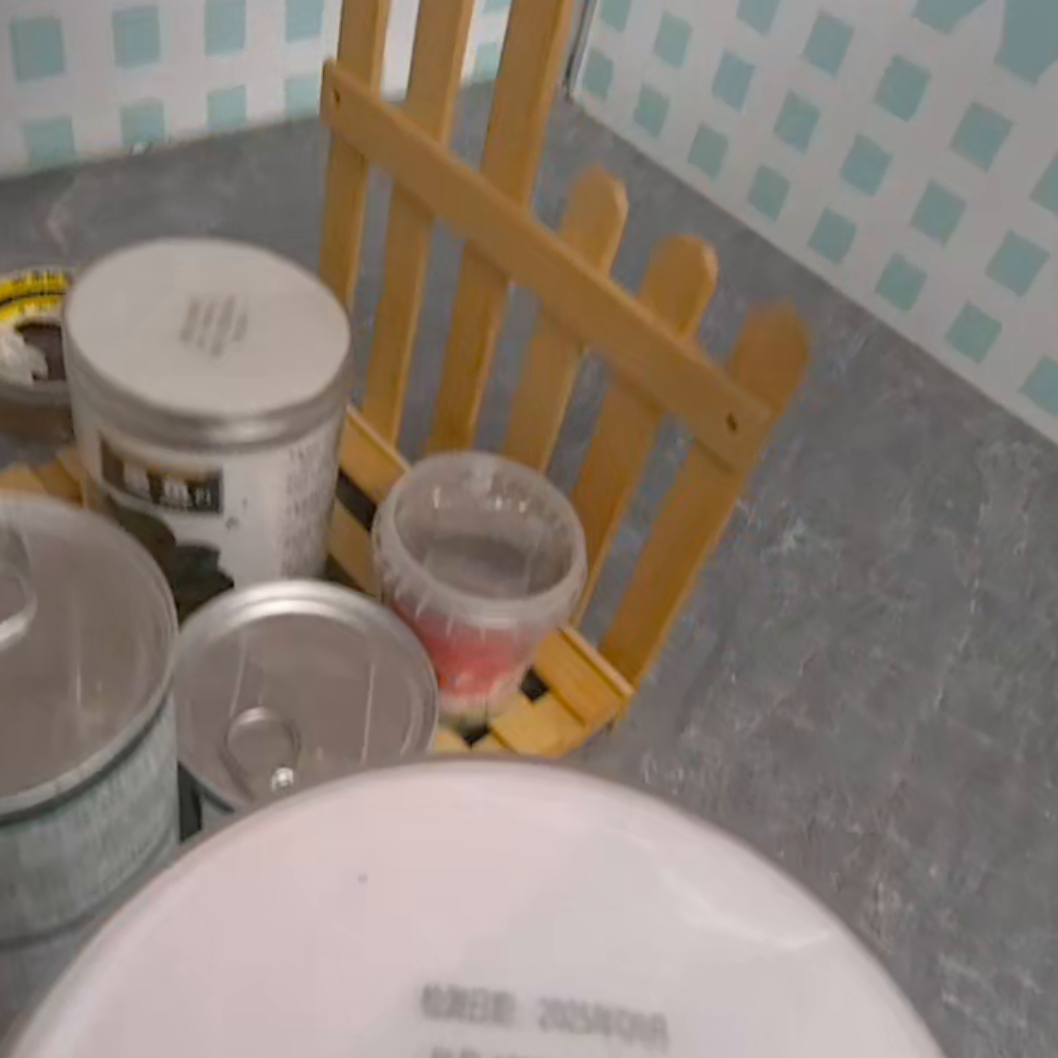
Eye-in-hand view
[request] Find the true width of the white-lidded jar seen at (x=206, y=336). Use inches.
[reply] roughly 3.0 in
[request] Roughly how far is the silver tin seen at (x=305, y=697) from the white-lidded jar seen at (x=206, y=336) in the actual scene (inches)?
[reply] roughly 4.2 in
